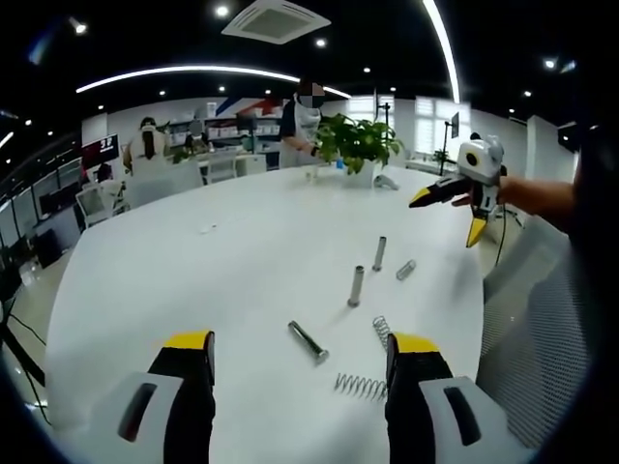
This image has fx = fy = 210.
**In this picture, how far from the camera is point (273,399) in millimeters?**
about 141 mm

**Let me know the depth of point (340,279). Measure in millimeters.**
about 301 mm

**How far into the scene is point (223,176), counting from the camera in millimeters?**
about 2832 mm

**Does point (301,223) appear deeper in the image than point (397,275)? Return a boolean.**
true

**What's the distance from my viewpoint to point (273,91) in millimeters?**
about 4525 mm

**Let me know the depth of point (274,104). Measure in millimeters.**
about 4774 mm

